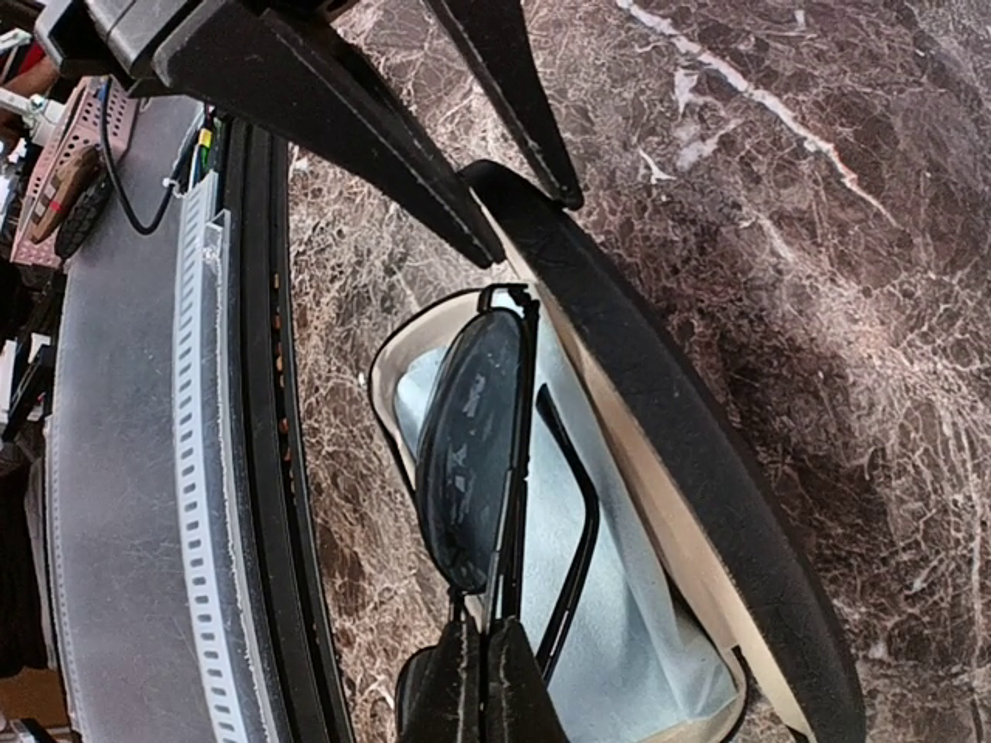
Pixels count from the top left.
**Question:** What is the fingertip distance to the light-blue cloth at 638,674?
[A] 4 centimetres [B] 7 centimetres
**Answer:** [B]

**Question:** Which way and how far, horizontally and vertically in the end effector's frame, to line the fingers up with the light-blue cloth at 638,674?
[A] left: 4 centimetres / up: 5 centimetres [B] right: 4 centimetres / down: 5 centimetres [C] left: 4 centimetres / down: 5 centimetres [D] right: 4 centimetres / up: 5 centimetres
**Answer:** [B]

